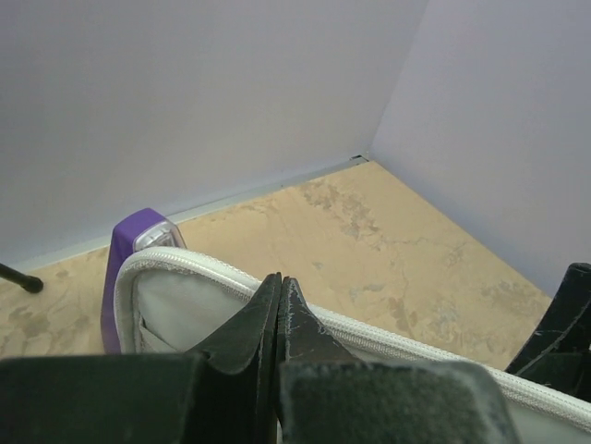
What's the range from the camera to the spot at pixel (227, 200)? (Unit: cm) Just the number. 63.9
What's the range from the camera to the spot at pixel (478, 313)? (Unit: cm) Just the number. 57.3
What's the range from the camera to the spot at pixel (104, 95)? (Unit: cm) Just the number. 41.8
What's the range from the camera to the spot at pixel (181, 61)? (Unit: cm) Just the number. 45.1
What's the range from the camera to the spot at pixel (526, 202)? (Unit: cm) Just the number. 65.1
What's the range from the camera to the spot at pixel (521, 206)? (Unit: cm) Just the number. 66.1
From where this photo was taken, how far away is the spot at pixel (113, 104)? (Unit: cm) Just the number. 43.0
